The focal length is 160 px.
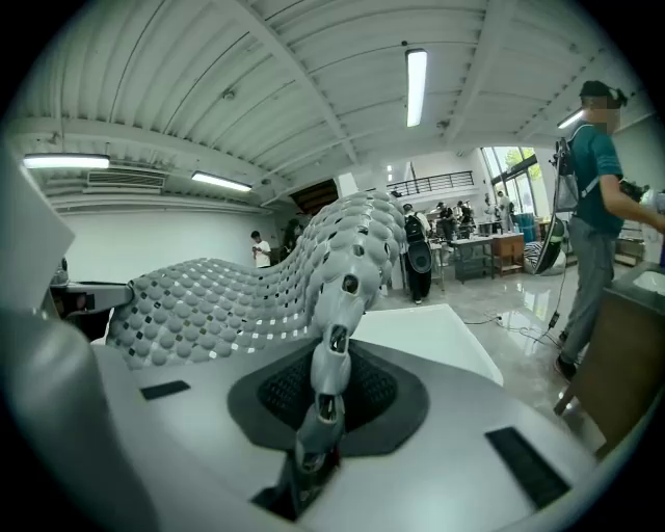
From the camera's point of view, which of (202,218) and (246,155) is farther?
(202,218)

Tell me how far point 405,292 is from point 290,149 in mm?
3305

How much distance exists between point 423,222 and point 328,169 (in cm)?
221.4

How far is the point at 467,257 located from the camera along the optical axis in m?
2.447

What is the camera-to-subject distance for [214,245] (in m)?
3.207

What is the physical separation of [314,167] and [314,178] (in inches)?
9.37

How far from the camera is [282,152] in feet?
7.717

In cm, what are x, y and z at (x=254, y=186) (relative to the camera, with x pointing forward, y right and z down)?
(289.2, -167.5, -155.1)

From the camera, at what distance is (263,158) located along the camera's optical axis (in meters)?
2.366

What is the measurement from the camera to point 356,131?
2.147m

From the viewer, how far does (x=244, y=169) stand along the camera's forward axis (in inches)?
90.47

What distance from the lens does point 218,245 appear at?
3.317 m

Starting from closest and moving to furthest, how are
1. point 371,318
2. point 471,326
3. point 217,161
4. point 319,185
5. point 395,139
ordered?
point 371,318 → point 471,326 → point 217,161 → point 395,139 → point 319,185

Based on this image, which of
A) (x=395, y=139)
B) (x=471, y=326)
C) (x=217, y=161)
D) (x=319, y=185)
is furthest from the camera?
(x=319, y=185)

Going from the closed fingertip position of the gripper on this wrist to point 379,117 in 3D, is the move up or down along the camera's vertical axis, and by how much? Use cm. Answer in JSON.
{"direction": "up", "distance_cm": 221.6}

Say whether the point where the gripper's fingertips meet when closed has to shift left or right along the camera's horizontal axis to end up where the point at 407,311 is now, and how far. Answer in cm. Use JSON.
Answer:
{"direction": "right", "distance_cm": 49.3}

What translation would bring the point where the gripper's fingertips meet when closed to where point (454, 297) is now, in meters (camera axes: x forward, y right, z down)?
(1.932, 1.863, 0.520)

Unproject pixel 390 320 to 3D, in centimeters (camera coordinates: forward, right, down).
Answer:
(90.5, 34.6, 37.1)

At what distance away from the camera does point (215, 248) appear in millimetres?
3233

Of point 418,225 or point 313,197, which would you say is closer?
point 418,225

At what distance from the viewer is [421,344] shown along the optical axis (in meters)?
0.629

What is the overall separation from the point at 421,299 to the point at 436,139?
3166 millimetres

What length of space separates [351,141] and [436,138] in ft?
5.920

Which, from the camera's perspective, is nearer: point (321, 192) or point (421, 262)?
point (421, 262)

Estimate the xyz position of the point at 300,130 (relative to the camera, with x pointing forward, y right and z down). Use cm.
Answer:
(190.9, -49.7, -193.7)

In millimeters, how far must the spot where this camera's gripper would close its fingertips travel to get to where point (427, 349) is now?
724

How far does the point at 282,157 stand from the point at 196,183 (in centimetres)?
181.2
